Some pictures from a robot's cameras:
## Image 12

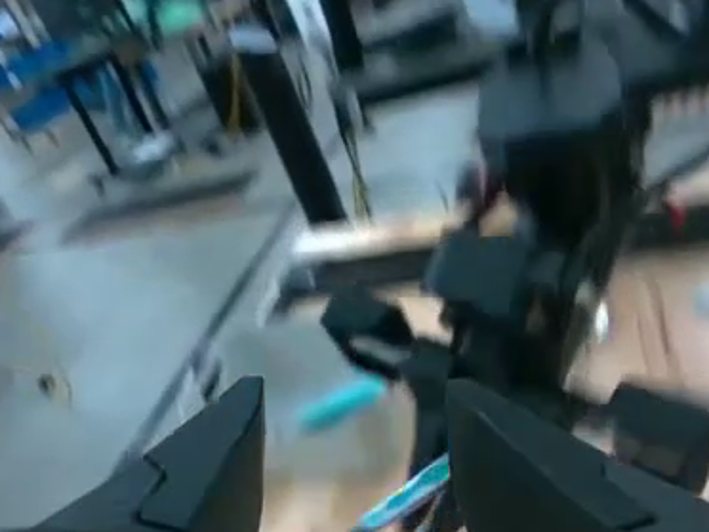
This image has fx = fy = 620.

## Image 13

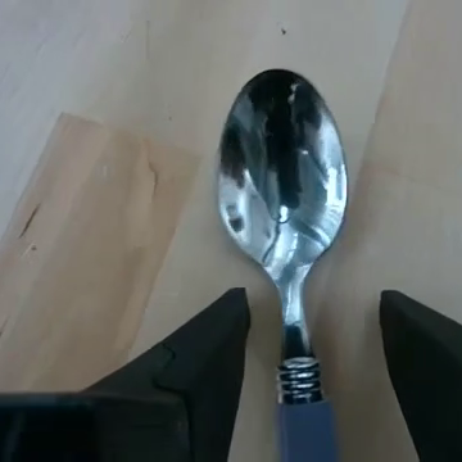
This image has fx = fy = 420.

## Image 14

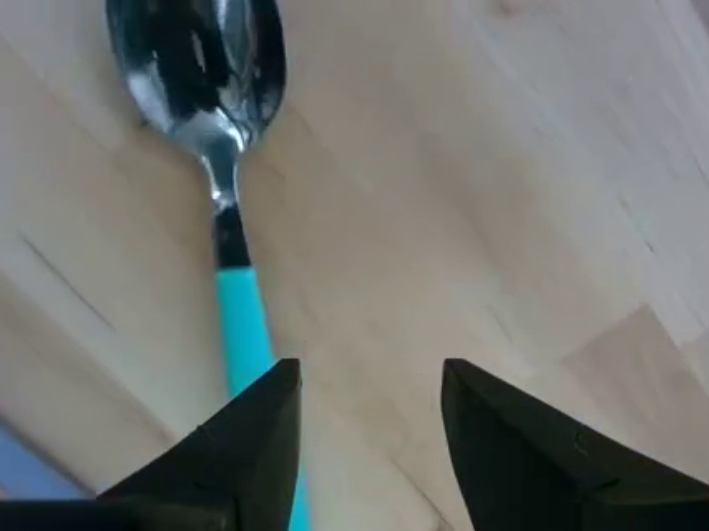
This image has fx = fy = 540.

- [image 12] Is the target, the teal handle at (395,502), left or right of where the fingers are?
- right
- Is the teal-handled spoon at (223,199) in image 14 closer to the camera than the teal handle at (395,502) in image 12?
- yes
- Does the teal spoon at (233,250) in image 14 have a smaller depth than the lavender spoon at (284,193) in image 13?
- no
